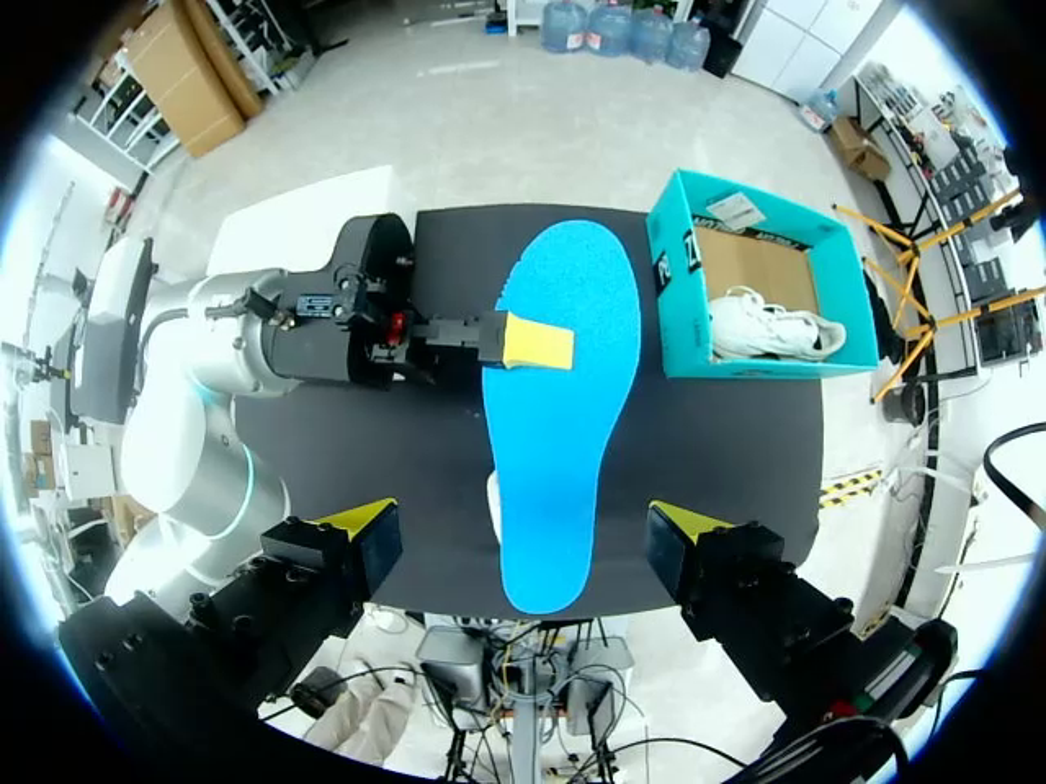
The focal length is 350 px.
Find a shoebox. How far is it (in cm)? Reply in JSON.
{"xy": [721, 236], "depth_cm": 53.3}
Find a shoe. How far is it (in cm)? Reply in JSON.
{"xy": [749, 327], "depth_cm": 44.5}
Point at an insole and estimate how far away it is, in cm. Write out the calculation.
Position in the image: (549, 417)
Endpoints: (485, 402), (611, 428)
Size in pixels = √((611 - 485)² + (428 - 402)²) = 129 px
Physical size ≈ 7.4 cm
Depth = focal length × physical size / size in pixels = 350 × 7.4 / 129 = 20.1 cm
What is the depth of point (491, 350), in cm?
17.2
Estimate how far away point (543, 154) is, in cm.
139.6
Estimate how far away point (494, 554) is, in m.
0.50
